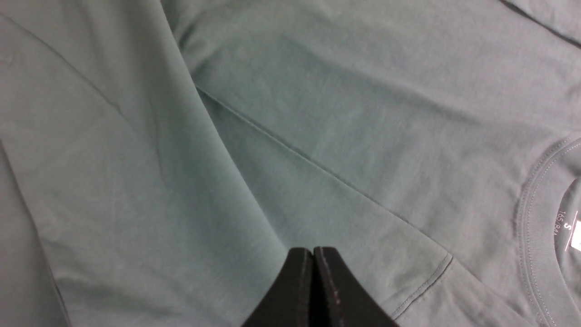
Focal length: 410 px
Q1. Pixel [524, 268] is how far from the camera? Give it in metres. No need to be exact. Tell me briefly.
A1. Looking through the camera, pixel [524, 268] is about 0.28 m away.

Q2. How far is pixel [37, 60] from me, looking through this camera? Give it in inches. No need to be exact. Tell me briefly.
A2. Seen from the camera, pixel [37, 60] lies at a depth of 11 in.

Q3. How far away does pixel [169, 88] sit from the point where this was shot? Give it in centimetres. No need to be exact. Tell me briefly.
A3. From where the picture was taken, pixel [169, 88] is about 28 cm away.

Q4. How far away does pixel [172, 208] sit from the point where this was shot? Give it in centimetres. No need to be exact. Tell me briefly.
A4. Pixel [172, 208] has a depth from the camera of 26 cm.

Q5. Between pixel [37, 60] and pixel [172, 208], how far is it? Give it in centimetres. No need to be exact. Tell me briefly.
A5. The distance separating pixel [172, 208] and pixel [37, 60] is roughly 14 cm.

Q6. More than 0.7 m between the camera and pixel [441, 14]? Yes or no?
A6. no

